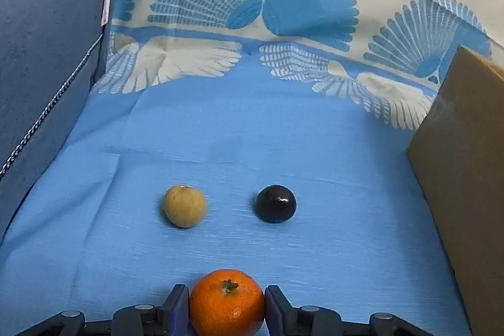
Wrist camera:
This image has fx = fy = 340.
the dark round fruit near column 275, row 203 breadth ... 29 millimeters.
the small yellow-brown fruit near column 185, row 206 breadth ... 27 millimeters.
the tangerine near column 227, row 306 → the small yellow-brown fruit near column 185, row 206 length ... 79 millimeters.
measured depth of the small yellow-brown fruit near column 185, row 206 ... 201 millimeters.
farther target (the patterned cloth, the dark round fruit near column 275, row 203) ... The patterned cloth.
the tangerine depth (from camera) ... 140 millimeters.
